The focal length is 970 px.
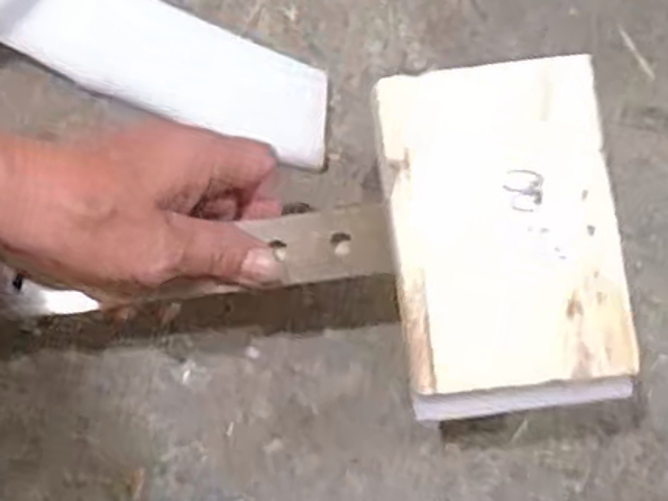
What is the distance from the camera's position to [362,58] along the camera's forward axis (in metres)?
0.526

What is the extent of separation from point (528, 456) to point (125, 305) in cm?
20.6

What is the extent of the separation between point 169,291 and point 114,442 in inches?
3.90

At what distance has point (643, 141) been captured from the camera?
53.2 centimetres

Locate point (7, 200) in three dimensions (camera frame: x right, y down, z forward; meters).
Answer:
(-0.122, -0.019, 0.353)

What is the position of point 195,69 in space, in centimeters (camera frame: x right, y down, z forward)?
(-7.4, -9.6, 51.0)

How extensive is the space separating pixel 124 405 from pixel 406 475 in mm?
141

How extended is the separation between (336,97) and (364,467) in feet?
0.628

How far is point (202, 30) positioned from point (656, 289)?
0.268m

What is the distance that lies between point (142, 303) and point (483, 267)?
0.480ft

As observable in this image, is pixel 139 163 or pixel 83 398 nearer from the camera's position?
pixel 139 163

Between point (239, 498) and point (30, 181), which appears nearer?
point (30, 181)

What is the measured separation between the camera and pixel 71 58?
0.503 m

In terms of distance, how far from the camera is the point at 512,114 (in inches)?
16.57

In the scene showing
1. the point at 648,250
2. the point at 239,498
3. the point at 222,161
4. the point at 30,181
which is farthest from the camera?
the point at 648,250

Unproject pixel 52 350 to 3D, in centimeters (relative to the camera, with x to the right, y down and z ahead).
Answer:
(-14.1, 5.0, 47.6)

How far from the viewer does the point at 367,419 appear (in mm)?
479

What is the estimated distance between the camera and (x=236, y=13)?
0.526 metres

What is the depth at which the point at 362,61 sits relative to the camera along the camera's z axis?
20.69 inches

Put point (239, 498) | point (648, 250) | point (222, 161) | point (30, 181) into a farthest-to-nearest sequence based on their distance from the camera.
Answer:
point (648, 250) → point (239, 498) → point (222, 161) → point (30, 181)

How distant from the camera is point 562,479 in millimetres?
480

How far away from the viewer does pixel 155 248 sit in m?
0.375

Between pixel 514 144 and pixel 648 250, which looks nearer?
pixel 514 144
